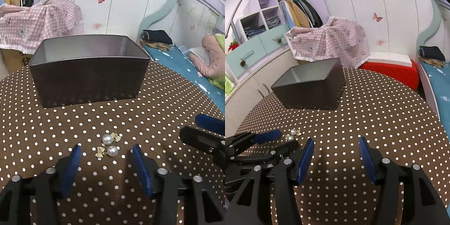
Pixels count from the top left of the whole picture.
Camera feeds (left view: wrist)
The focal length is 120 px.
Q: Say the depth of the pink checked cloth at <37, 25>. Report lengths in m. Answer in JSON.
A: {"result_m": 0.484}
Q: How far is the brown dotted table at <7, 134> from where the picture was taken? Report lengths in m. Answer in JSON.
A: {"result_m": 0.119}
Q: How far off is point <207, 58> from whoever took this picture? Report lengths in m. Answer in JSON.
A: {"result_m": 0.970}
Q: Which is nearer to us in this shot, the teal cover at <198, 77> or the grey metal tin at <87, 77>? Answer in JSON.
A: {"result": "grey metal tin"}
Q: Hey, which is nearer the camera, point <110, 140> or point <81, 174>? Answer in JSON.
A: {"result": "point <81, 174>"}
